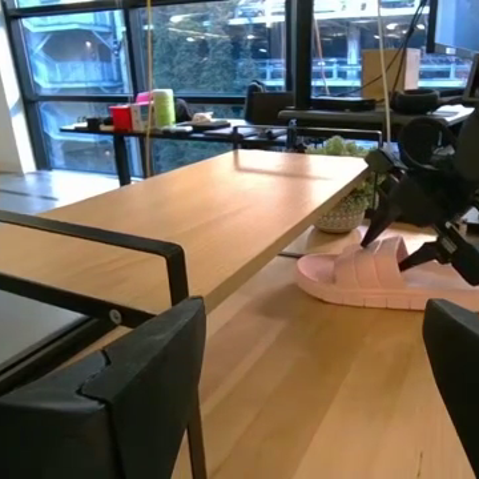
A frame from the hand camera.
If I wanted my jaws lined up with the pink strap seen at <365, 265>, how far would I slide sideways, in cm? right 8.8 cm
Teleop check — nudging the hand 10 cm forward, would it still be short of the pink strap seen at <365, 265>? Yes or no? yes
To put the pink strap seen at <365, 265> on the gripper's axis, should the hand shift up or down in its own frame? down
